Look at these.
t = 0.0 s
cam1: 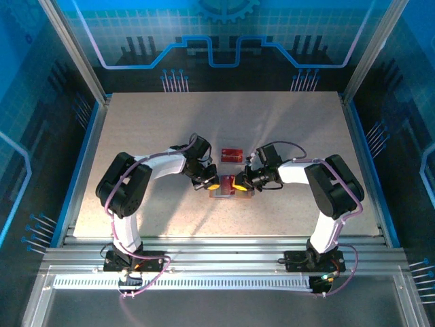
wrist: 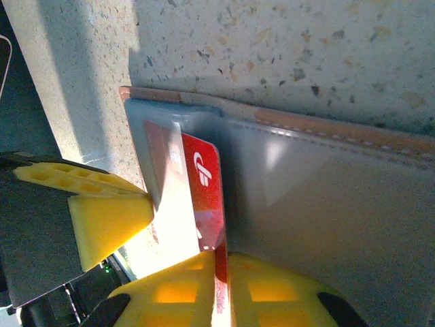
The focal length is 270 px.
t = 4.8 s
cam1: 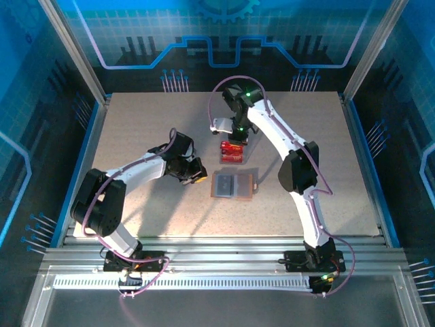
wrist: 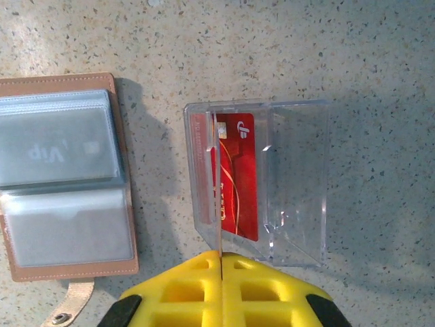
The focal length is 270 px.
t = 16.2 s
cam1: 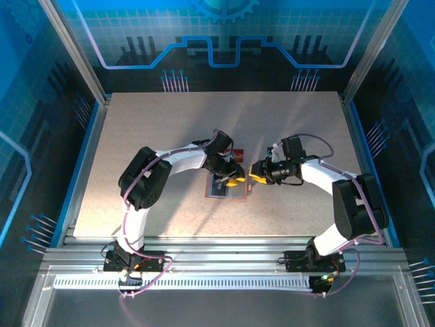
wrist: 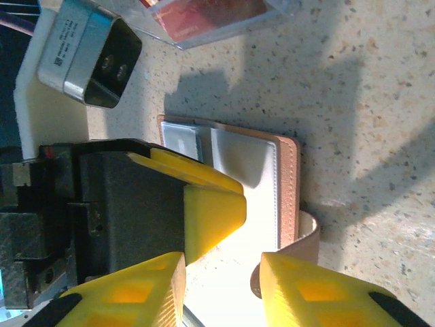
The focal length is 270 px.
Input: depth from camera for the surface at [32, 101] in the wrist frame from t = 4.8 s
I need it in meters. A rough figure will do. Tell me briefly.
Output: Approximately 0.19 m.
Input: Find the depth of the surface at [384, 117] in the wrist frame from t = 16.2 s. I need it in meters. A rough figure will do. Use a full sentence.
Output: The surface at [384, 117] in the wrist frame from t = 16.2 s sits about 0.10 m away.
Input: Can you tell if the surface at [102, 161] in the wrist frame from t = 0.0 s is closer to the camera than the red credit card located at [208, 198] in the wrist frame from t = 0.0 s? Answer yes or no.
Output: no
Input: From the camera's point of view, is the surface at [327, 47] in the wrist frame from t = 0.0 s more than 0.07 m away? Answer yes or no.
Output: no
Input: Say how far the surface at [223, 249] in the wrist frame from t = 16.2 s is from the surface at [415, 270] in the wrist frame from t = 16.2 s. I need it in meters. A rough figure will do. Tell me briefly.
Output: 0.14 m or so.
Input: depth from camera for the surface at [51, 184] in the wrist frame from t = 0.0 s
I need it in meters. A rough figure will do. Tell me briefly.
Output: Estimated at 0.12 m.
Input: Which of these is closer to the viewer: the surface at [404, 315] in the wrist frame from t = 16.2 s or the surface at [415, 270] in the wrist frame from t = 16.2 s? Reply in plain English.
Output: The surface at [404, 315] in the wrist frame from t = 16.2 s, by the look of it.
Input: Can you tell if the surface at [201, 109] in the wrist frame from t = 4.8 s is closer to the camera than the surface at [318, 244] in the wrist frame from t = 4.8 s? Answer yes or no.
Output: yes
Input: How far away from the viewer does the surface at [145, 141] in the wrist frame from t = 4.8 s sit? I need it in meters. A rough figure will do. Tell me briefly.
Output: It's roughly 0.21 m from the lens.
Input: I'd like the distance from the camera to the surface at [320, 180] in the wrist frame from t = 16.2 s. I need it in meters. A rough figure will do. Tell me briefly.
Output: That's 0.14 m.
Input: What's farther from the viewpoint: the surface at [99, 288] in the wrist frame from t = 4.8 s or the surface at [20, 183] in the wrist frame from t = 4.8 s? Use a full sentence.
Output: I think the surface at [99, 288] in the wrist frame from t = 4.8 s.
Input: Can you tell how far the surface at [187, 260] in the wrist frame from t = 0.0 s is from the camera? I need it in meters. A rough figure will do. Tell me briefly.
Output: Its depth is about 0.08 m.
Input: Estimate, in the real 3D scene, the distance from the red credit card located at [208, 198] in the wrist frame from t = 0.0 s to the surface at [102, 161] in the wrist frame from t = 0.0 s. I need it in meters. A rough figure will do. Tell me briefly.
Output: Around 0.21 m, point to point.
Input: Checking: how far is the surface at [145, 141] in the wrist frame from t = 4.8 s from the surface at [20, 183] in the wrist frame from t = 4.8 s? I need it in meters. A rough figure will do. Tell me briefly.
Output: About 0.10 m apart.
